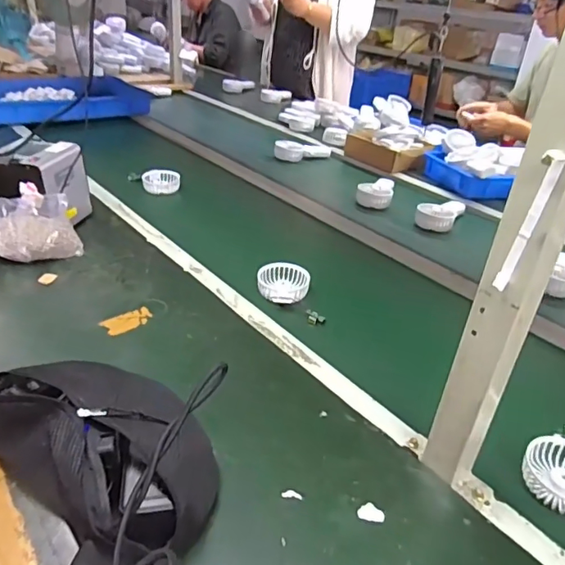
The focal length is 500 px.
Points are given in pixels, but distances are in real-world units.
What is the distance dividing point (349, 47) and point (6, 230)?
1.60m

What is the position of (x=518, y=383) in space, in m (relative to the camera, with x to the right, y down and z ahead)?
(0.414, 0.177, 0.875)

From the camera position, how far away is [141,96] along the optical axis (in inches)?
69.63

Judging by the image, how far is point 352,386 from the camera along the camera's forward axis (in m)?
0.65

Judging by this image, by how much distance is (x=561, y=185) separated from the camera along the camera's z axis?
0.36m

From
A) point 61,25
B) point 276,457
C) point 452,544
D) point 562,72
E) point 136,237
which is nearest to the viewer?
point 562,72

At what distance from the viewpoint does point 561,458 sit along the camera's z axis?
57.3 cm

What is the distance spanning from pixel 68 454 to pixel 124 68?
2101 mm

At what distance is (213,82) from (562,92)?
254.2 centimetres

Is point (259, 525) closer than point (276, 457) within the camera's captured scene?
Yes

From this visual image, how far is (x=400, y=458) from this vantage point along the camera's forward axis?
0.55 metres

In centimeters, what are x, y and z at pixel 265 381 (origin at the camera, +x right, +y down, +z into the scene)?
(-2.2, 12.7, 64.4)

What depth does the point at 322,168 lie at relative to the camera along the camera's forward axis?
1504 mm

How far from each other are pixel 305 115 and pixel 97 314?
1.23 metres

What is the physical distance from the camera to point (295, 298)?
81.7 centimetres

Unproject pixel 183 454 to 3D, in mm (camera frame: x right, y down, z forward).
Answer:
(-95, 166, 480)

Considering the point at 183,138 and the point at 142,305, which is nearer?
the point at 142,305

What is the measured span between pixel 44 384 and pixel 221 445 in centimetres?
20.4

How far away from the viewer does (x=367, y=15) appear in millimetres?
1903

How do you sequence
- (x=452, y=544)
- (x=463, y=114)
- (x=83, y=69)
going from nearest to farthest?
(x=452, y=544) → (x=463, y=114) → (x=83, y=69)

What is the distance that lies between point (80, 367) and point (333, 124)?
1.37 m

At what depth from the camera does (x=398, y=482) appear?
52.2 cm

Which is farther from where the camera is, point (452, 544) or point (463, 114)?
point (463, 114)
